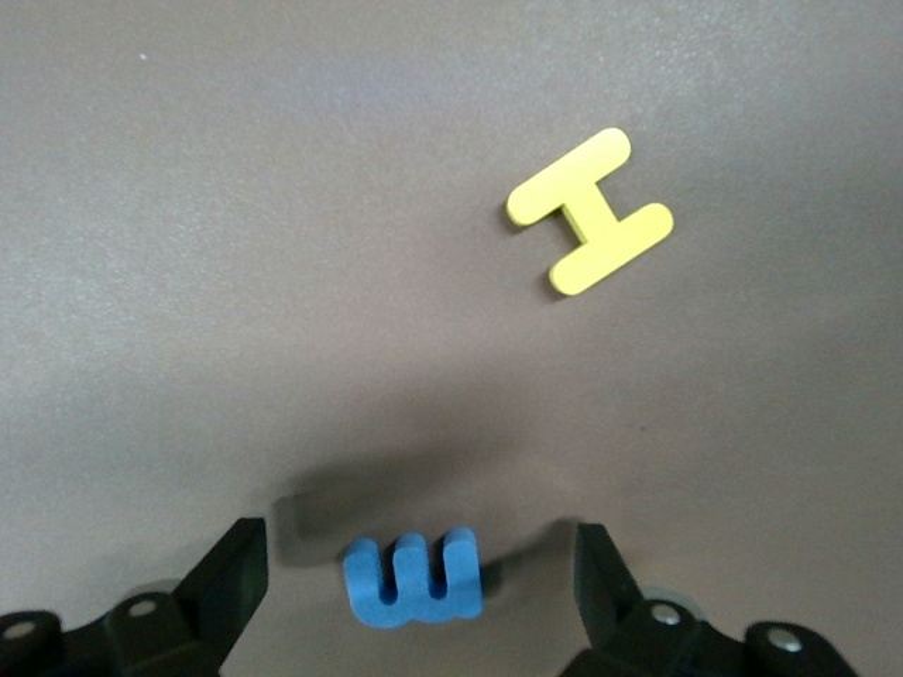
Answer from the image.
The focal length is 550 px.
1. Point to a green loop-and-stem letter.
No green loop-and-stem letter in view, so I can't say.
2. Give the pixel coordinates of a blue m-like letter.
[414, 578]
